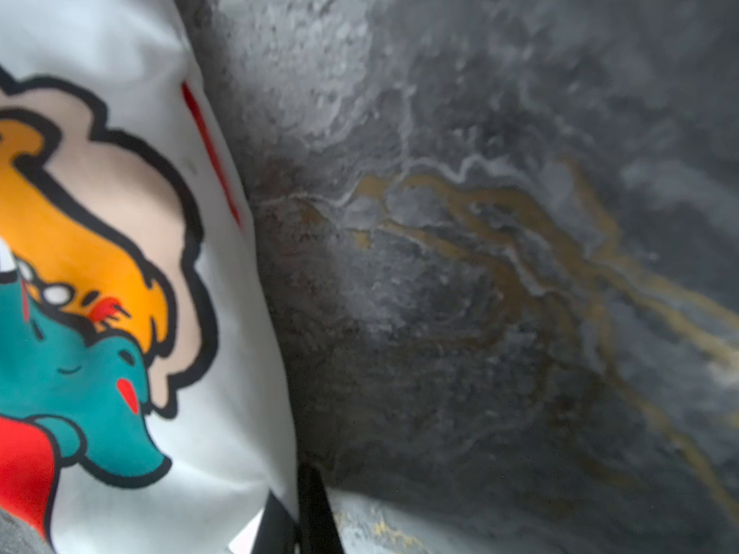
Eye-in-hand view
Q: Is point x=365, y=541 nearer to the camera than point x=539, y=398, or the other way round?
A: point x=539, y=398
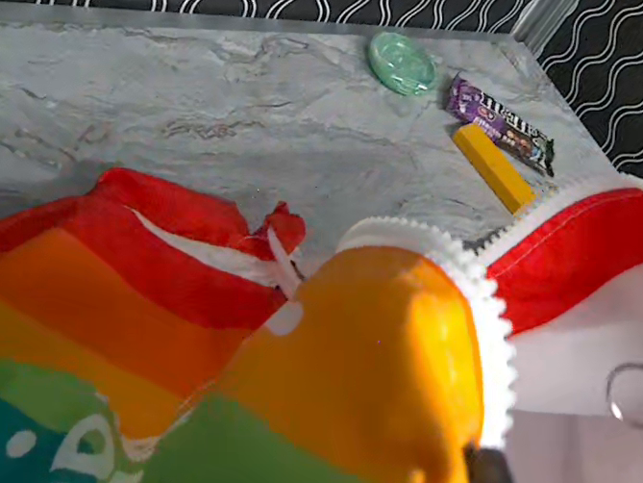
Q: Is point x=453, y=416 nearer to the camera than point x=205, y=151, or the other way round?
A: point x=453, y=416
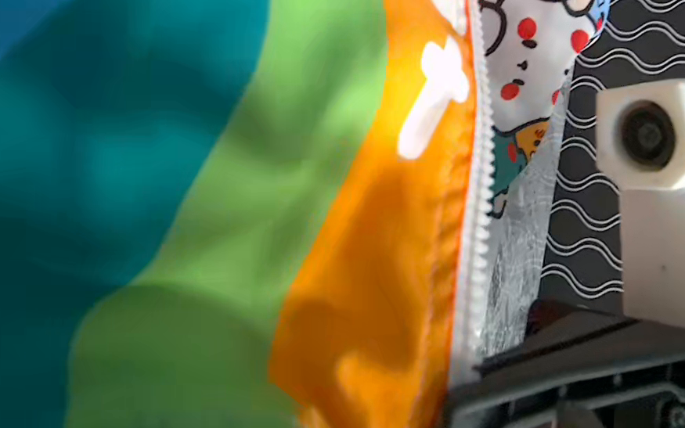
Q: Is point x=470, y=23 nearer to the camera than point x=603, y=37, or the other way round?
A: point x=470, y=23
